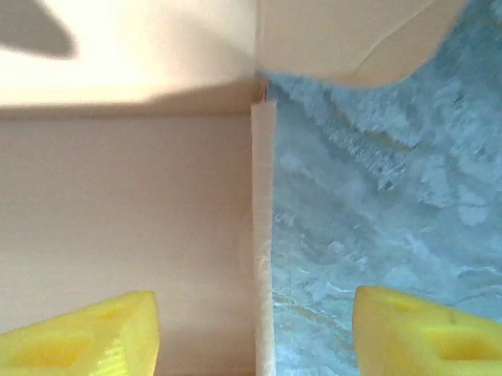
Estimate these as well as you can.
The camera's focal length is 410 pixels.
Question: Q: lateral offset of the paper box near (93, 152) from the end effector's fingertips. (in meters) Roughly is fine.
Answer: Around 0.06 m left.

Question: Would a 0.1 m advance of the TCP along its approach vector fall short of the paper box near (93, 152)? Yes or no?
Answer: No.

